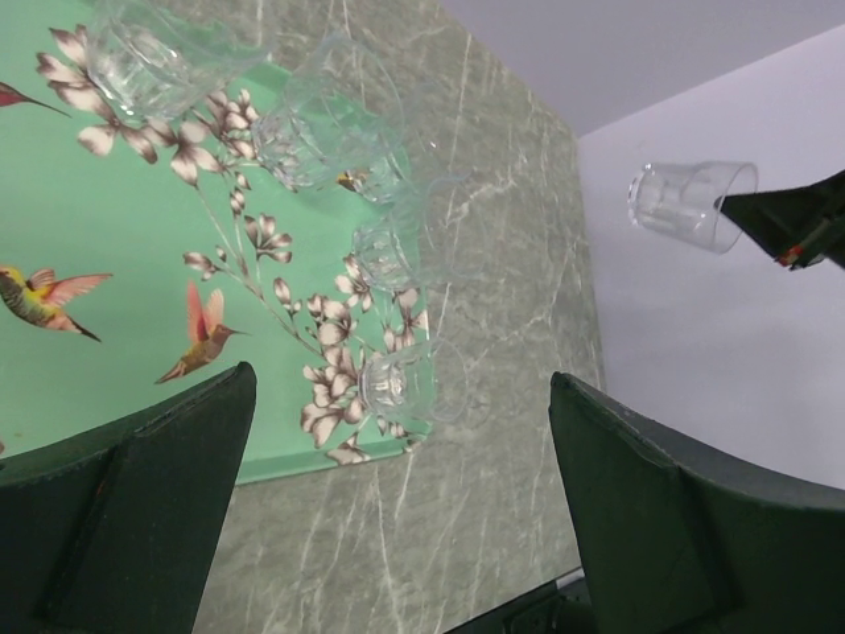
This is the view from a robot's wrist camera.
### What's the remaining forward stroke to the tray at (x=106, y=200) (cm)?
16.1 centimeters

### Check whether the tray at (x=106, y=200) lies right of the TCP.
no

